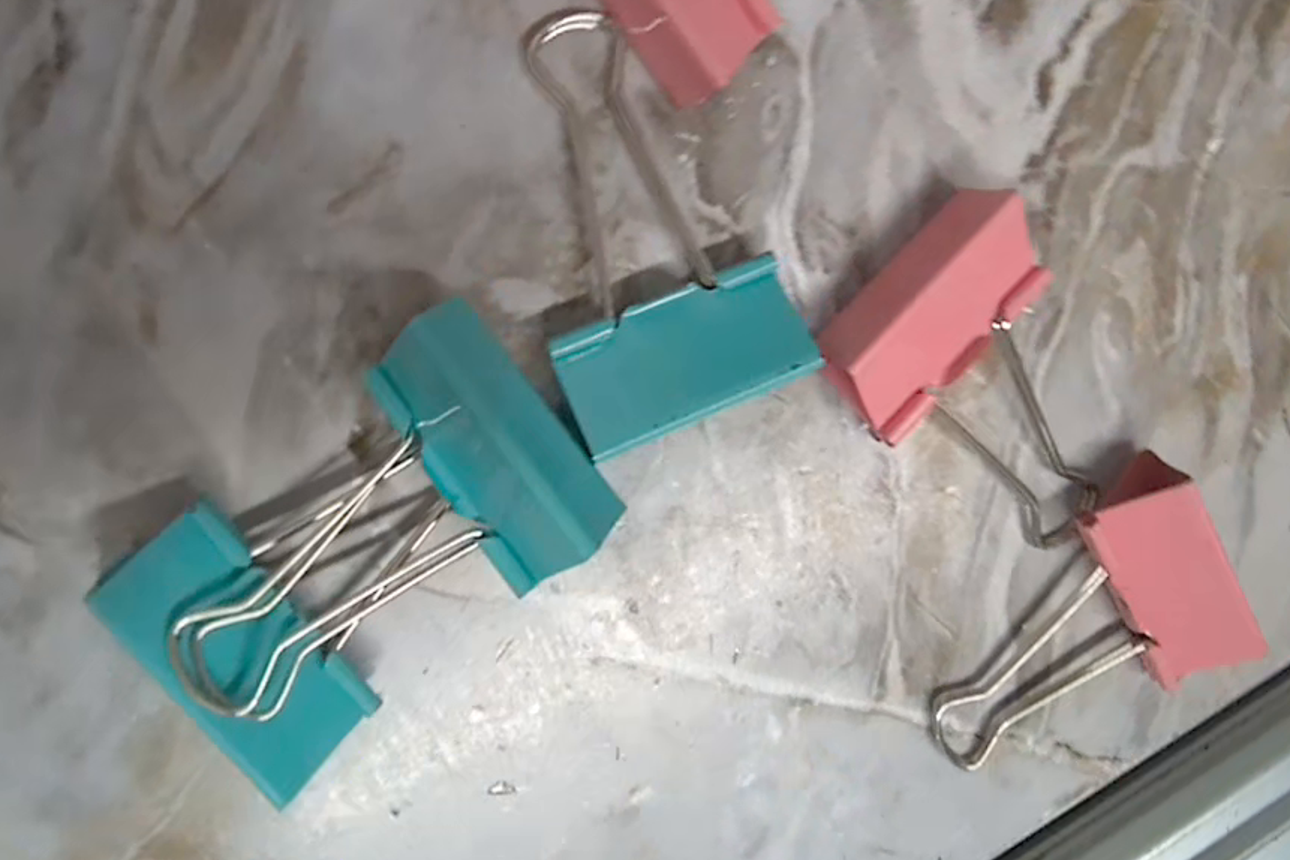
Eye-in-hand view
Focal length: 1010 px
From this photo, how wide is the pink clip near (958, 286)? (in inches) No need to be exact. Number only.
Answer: 1
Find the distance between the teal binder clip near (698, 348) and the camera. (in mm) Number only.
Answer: 202
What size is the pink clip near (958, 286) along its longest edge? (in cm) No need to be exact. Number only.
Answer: 5
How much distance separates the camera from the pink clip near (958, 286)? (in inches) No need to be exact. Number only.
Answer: 8
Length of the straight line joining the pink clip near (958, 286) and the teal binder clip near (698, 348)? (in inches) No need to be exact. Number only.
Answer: 2
